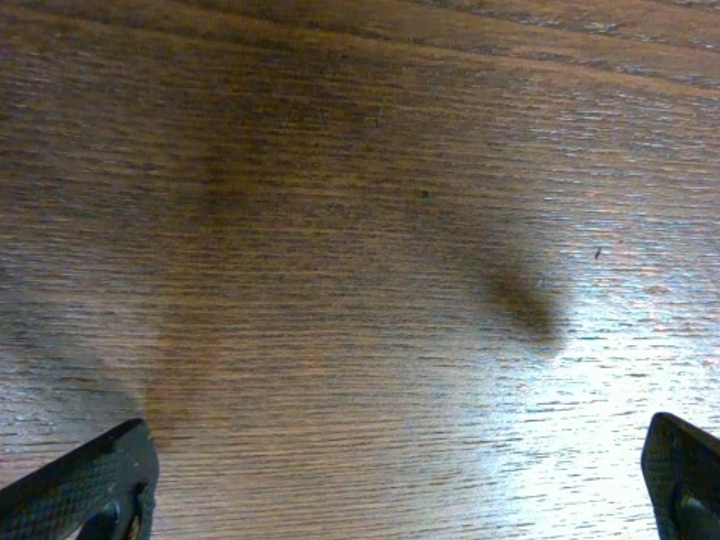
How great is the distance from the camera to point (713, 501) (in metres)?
0.07

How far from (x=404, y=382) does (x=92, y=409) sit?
59mm

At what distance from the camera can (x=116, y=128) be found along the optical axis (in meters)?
0.08

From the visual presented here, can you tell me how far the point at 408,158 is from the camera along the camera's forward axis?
8.5 centimetres

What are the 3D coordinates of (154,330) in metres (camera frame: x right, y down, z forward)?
(-0.037, 0.011, 0.092)

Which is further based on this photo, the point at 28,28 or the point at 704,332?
the point at 704,332

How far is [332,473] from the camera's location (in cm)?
10.7

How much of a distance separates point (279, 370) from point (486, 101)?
62mm

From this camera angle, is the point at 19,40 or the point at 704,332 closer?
the point at 19,40

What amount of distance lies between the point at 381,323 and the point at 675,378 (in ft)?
0.23

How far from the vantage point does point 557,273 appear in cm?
9.4

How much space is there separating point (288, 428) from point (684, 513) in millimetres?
74

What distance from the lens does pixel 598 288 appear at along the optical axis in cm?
9.6

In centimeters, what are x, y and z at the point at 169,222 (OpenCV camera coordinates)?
(-3.2, -0.8, 8.6)

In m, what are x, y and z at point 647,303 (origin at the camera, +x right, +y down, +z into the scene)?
(0.060, 0.007, 0.099)

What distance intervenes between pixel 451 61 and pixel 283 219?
0.04 metres

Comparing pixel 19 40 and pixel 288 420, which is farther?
pixel 288 420

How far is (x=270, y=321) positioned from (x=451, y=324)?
35 mm

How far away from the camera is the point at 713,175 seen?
0.295ft

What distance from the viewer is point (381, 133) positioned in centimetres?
8.3

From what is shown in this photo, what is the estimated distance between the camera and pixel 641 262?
0.10 meters
